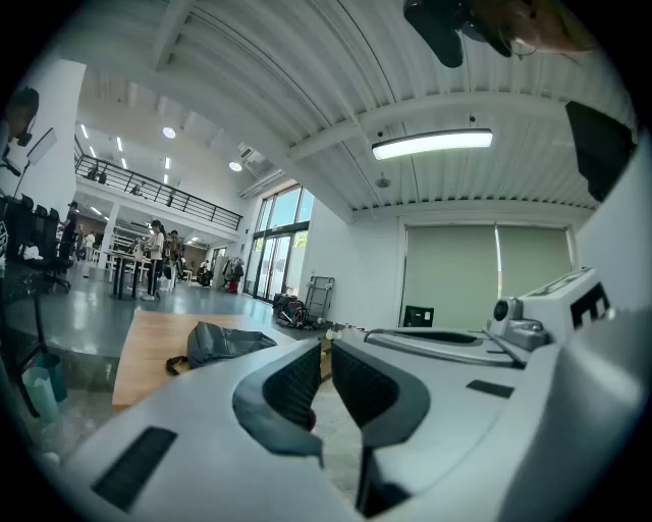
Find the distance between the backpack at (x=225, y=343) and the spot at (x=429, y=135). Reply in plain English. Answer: Between the backpack at (x=225, y=343) and the spot at (x=429, y=135), the distance is 2.17 meters.
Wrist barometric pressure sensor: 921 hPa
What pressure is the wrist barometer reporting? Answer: 921 hPa
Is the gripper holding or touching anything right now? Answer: No, its jaws are open and nothing is visible between them being held.
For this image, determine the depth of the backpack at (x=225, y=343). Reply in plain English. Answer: The backpack at (x=225, y=343) is at a depth of 0.65 meters.
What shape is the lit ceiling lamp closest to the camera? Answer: Long and rectangular
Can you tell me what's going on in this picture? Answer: A wide fisheye view shows a bright, high-ceilinged indoor space with a dark bag on a wooden surface, people standing around a table in the background, and a gripper's dark jaws in the foreground.
